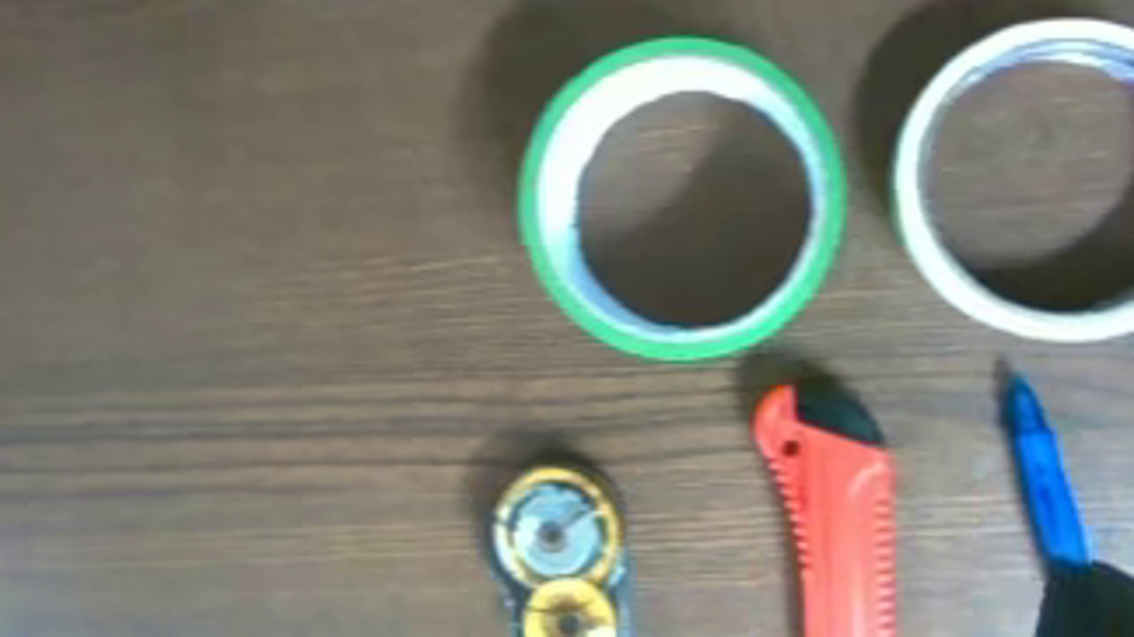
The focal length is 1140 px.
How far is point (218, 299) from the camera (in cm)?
39.8
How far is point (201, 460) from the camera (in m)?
0.395
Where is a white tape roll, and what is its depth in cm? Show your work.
Position in the image: (1086, 43)
Edges: (1071, 22), (1071, 341)
Apparent span = 341 − 22 = 319 px
Physical span ≈ 8.9 cm
Depth = focal length × physical span / apparent span = 1140 × 8.9 / 319 = 31.8 cm
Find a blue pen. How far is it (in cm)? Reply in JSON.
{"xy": [1048, 502], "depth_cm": 32.6}
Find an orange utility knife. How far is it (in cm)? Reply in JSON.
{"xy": [824, 449], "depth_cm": 33.4}
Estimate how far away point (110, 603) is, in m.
0.399
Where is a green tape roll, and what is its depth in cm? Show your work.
Position in the image: (677, 64)
Edges: (519, 199), (841, 199)
Apparent span = 841 − 519 = 322 px
Physical span ≈ 8.8 cm
Depth = focal length × physical span / apparent span = 1140 × 8.8 / 322 = 31.2 cm
